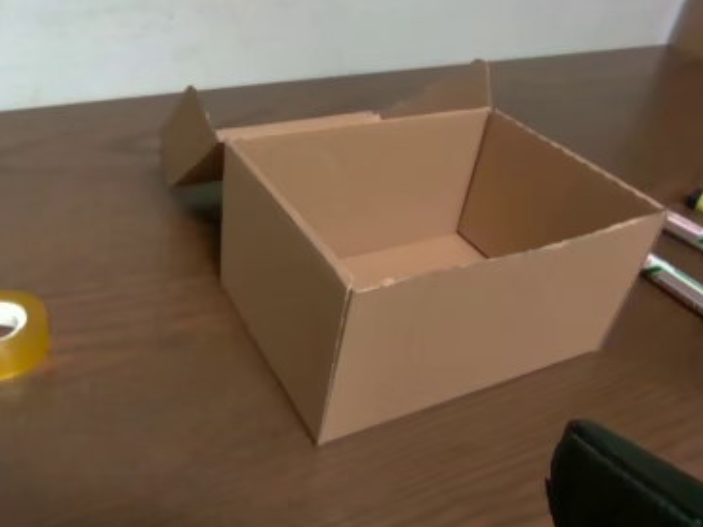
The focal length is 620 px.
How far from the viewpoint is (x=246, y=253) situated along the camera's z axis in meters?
0.333

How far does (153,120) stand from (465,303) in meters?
0.399

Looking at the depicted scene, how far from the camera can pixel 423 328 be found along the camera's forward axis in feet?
0.917

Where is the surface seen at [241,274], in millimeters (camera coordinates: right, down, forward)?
(-63, 6, 346)

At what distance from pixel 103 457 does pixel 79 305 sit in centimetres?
11.0

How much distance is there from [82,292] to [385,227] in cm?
20.5

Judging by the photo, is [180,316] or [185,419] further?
[180,316]

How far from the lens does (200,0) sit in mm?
581

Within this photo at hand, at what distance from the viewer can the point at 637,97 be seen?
0.801 metres

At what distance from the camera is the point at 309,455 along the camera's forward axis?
29.6cm

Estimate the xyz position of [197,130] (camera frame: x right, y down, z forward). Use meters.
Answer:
(-0.090, -0.078, 0.351)

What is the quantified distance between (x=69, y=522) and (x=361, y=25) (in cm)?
60.0

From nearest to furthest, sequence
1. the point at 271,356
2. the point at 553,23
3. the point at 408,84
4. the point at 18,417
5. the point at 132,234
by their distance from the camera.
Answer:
the point at 18,417 < the point at 271,356 < the point at 132,234 < the point at 408,84 < the point at 553,23

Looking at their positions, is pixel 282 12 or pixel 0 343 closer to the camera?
pixel 0 343

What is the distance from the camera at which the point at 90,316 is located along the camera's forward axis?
34.3cm

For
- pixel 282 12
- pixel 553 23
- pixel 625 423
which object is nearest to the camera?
pixel 625 423

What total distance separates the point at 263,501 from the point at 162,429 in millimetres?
61

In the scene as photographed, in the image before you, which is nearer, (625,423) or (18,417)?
(18,417)

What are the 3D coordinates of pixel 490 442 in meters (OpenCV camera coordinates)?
(0.067, 0.088, 0.322)

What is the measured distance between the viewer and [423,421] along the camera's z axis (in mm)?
325

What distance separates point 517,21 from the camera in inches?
32.26

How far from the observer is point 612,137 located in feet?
2.230

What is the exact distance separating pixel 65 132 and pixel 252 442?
1.211 ft
